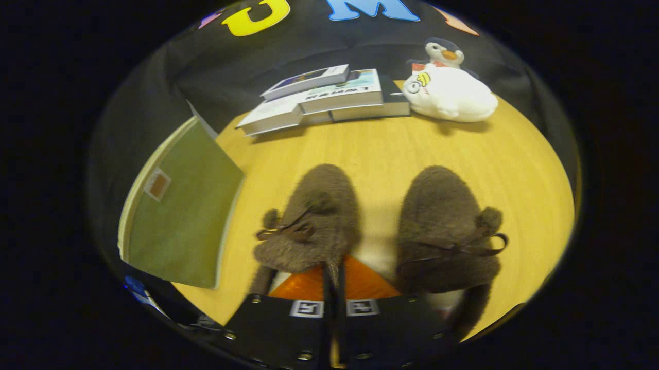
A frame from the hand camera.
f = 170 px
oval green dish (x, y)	Not in the image.
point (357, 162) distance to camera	25 centimetres.
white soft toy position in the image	(448, 92)
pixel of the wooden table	(392, 153)
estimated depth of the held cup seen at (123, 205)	No held cup in view.
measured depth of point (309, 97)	30 centimetres.
